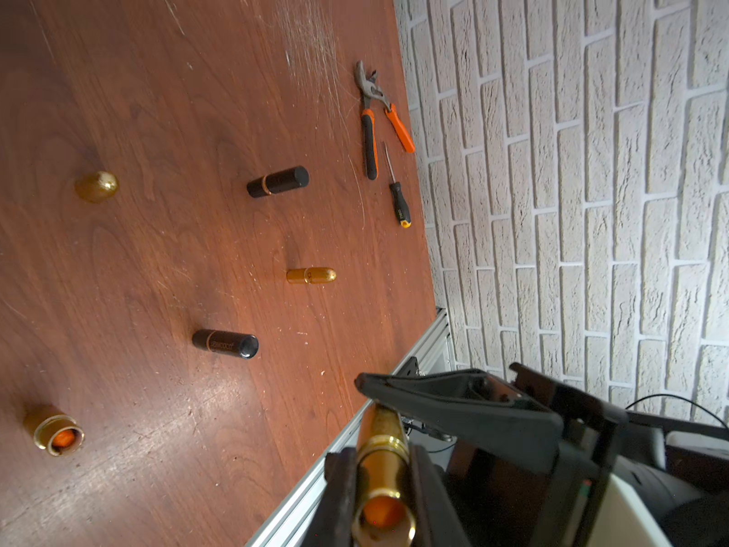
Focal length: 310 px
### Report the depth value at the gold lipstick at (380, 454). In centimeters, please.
Approx. 8.1 cm.

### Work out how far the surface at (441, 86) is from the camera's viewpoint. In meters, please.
Approx. 0.670 m.

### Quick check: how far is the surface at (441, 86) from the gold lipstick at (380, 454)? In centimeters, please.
Approx. 74.6 cm.

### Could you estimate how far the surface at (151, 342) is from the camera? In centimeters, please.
Approx. 28.5 cm.

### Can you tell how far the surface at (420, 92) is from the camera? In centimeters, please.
Approx. 69.8 cm.

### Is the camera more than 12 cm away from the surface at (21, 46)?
Yep.

